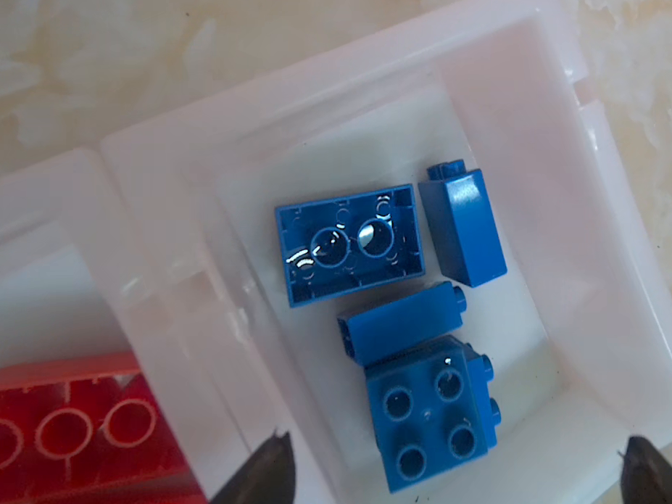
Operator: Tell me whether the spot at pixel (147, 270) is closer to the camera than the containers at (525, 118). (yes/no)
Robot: Yes.
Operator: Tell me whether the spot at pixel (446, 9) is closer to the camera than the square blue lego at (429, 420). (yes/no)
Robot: Yes.
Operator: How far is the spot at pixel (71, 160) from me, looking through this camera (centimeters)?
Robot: 11.3 centimeters.
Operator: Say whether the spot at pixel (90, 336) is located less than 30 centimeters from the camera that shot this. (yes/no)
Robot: Yes.
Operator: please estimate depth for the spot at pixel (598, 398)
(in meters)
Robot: 0.193 meters.
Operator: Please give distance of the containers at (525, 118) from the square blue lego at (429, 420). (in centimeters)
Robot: 9.4 centimeters.
